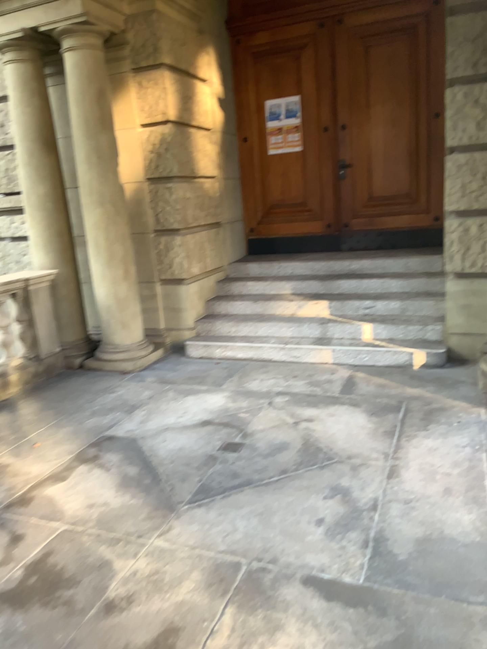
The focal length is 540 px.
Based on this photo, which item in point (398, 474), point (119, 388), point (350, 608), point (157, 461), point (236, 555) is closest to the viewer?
point (350, 608)

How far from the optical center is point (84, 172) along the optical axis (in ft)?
16.0

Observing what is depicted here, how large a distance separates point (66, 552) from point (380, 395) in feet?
8.16

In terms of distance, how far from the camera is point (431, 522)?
2492 mm

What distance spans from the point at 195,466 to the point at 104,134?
324 cm

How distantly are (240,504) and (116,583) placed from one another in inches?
29.1

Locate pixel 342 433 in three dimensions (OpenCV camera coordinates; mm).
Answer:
(651, 757, 3484)

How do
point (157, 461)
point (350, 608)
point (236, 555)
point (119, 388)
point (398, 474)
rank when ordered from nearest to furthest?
1. point (350, 608)
2. point (236, 555)
3. point (398, 474)
4. point (157, 461)
5. point (119, 388)

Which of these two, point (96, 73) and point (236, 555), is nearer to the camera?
point (236, 555)

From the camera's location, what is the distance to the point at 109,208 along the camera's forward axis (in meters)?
5.00

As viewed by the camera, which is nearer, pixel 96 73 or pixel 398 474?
pixel 398 474

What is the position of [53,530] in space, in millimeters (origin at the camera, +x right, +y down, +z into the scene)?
(-943, 1060, 2668)

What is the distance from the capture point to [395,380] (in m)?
4.31

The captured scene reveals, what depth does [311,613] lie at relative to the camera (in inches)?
79.6

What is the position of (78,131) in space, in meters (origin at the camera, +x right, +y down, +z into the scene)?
(-1.46, -1.65, 4.77)

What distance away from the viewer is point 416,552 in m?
2.30

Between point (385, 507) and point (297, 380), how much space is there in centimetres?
192

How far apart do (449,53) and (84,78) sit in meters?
3.06

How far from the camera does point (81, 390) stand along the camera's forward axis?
4660 millimetres

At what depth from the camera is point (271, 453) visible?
129 inches

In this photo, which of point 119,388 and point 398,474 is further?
point 119,388

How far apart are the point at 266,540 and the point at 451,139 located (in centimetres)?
338

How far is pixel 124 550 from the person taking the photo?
247 centimetres
